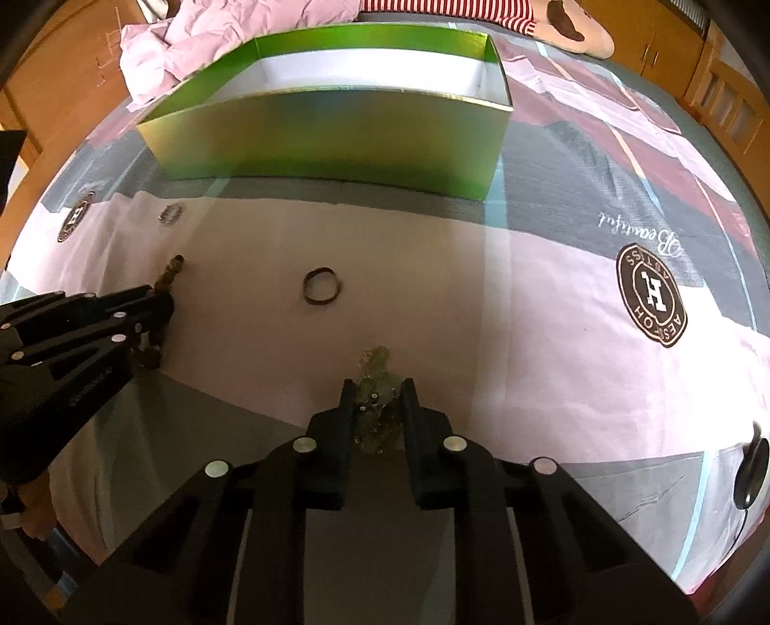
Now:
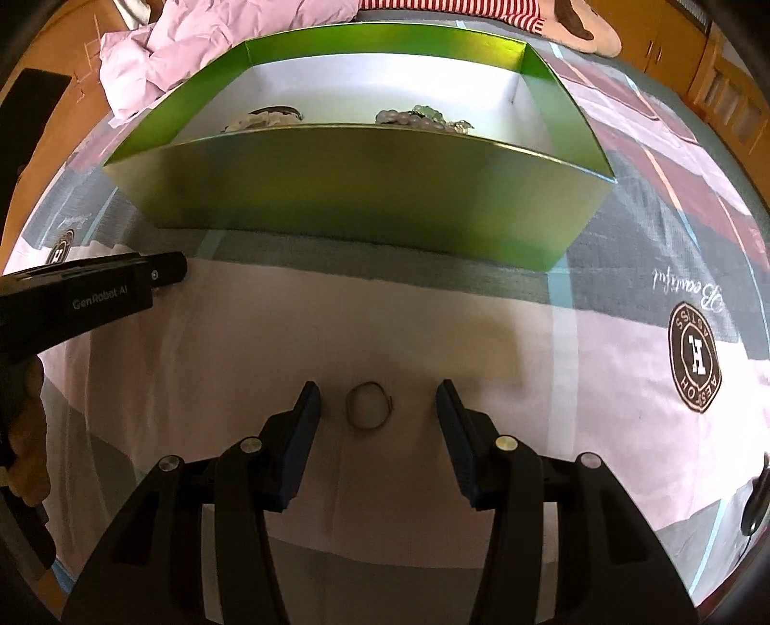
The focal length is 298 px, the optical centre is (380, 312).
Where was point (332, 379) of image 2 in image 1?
[296, 270]
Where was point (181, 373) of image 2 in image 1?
[180, 277]
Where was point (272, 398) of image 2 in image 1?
[248, 286]
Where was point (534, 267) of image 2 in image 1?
[471, 197]
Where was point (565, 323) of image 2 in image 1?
[498, 239]
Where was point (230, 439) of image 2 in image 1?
[210, 321]
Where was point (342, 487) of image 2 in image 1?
[293, 355]
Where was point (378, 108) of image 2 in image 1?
hidden
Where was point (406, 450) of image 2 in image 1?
[349, 324]
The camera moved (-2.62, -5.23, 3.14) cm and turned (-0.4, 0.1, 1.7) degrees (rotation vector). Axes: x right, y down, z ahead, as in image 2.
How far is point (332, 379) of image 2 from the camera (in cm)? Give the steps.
Match in image 1: (296, 270)
Lens distortion: small
Without the rotation = (296, 270) rotated by (0.4, -0.1, -1.7) degrees = (294, 270)
Parallax in y = 270 - 379 = -109 px
Pixels from centre = 270 - 312 = -42 px
Depth = (focal length × move down - pixels from centre × move ahead) / parallax = (298 × (-5.23) - (-42) × 3.14) / (-109) = (-1558.54 - (-131.88)) / (-109) = -1426.66 / (-109) = 13.1 cm
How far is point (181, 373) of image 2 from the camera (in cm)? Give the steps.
Match in image 1: (180, 277)
Lens distortion: too large to triangulate
Depth ≈ 12.9 cm
